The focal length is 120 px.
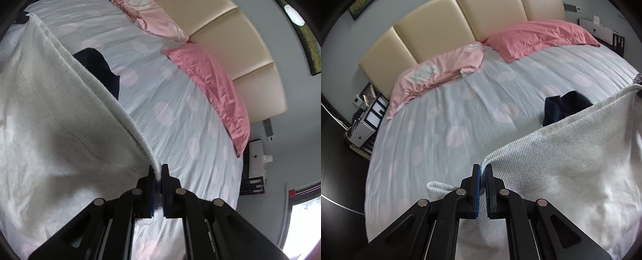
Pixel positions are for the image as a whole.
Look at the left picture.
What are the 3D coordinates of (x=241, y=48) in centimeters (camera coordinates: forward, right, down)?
(53.5, 54.0, -56.2)

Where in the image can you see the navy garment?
(100, 66)

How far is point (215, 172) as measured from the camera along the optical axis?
454 mm

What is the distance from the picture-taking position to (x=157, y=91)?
36.9 cm

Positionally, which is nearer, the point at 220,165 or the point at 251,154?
the point at 220,165

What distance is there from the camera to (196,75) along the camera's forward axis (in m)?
0.51

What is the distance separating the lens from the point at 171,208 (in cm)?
6.7

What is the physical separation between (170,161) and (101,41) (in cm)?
43.1

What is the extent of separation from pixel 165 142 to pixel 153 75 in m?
0.23

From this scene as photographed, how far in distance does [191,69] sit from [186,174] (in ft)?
1.46

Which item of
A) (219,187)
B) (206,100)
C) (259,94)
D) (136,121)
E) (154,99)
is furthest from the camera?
(259,94)

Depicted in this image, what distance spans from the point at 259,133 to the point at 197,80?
91.5 cm

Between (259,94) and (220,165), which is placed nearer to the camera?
(220,165)

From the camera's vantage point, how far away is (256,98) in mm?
710

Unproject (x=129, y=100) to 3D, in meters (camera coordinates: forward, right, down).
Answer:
(0.301, -0.077, -0.084)

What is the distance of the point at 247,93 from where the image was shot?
72.9cm

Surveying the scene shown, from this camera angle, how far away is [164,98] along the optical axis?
1.253 ft

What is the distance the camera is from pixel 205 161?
0.42 m
